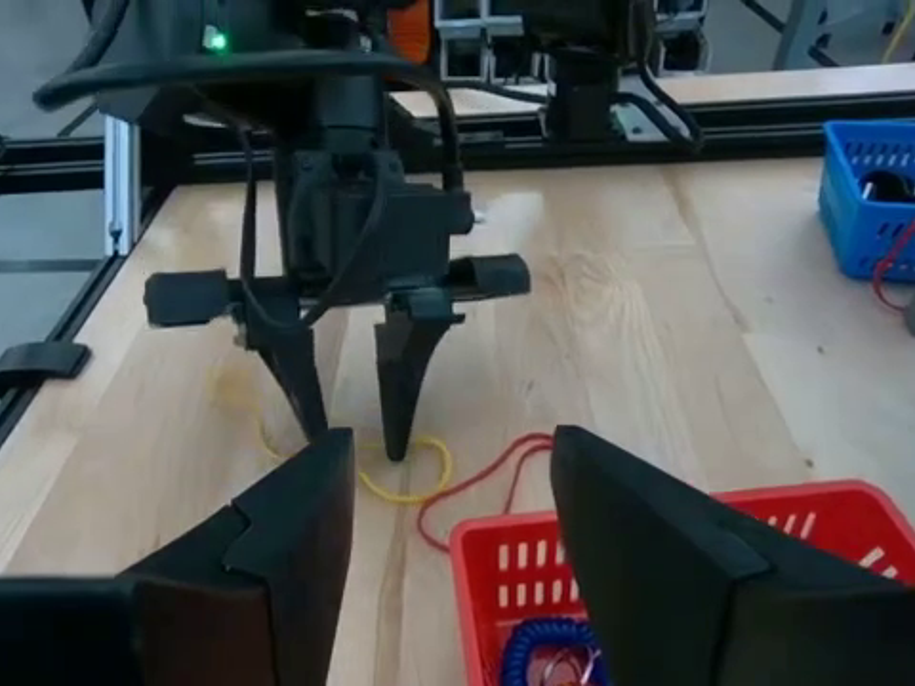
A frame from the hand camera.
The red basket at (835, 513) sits 19.0 cm from the gripper's fingertips.
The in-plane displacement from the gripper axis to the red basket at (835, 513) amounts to 14.9 cm to the right and 7.8 cm down.
